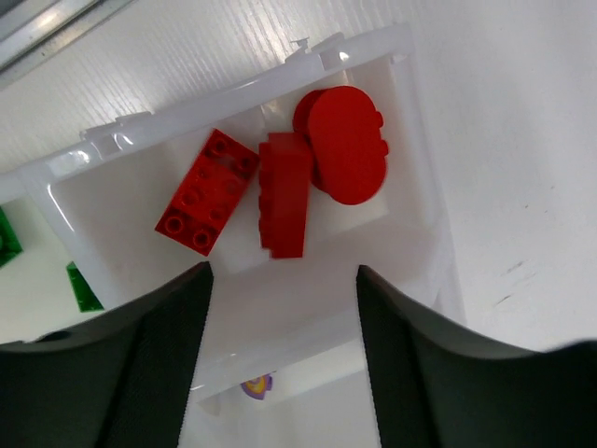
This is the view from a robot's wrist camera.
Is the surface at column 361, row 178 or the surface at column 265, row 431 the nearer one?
the surface at column 361, row 178

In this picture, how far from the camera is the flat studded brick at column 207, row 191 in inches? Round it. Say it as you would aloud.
eight inches

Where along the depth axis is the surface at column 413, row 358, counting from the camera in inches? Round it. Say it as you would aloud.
three inches

